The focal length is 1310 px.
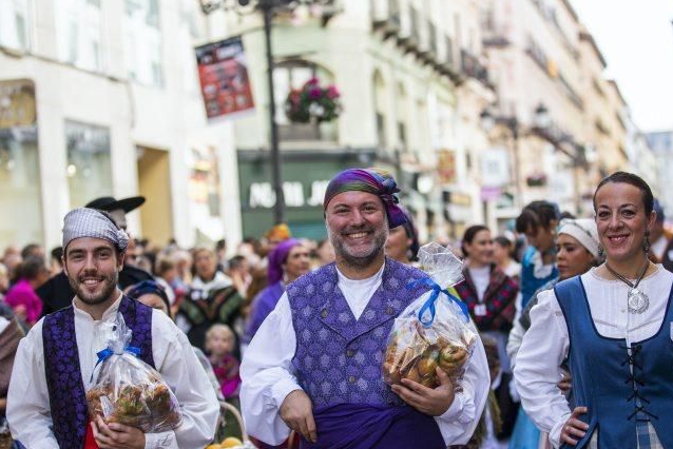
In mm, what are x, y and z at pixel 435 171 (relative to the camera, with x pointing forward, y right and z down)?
(40908, 3074, -1660)

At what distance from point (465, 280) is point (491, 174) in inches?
1231

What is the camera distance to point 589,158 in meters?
65.3

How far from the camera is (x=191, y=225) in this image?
84.4 feet

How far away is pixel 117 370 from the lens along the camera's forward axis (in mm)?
4938

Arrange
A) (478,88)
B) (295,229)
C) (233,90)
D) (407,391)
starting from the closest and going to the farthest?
(407,391), (233,90), (295,229), (478,88)

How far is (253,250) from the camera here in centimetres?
1838

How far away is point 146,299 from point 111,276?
2.27 metres

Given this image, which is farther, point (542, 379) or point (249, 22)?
point (249, 22)

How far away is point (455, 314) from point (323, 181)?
28.9 metres

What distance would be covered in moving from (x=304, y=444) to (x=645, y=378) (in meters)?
1.28

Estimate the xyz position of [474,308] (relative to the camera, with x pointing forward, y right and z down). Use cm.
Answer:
(963, 101, 62)

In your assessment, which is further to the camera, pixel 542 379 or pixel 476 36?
pixel 476 36

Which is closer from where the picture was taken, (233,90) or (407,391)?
(407,391)

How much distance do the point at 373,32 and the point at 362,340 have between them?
3110cm

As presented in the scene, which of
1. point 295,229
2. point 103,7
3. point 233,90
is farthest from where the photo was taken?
point 295,229

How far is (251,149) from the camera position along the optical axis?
3348 cm

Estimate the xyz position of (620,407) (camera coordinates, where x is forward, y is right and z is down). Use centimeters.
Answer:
(468, 102, 65)

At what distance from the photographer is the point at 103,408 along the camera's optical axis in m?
4.95

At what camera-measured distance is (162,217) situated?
25.0m

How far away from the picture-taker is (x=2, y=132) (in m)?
18.9

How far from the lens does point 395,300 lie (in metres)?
4.89

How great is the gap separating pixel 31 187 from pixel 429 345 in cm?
1601
